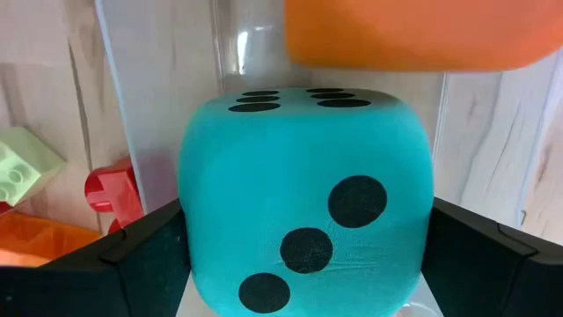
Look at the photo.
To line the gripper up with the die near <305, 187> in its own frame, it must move 2 cm up.
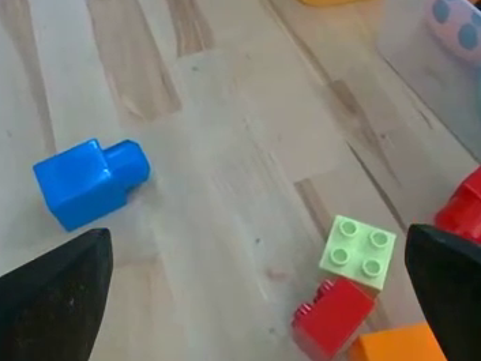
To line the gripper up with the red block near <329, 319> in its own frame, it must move 7 cm down.
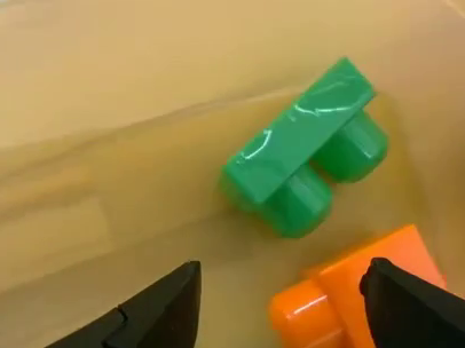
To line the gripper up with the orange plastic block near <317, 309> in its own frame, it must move 2 cm down.
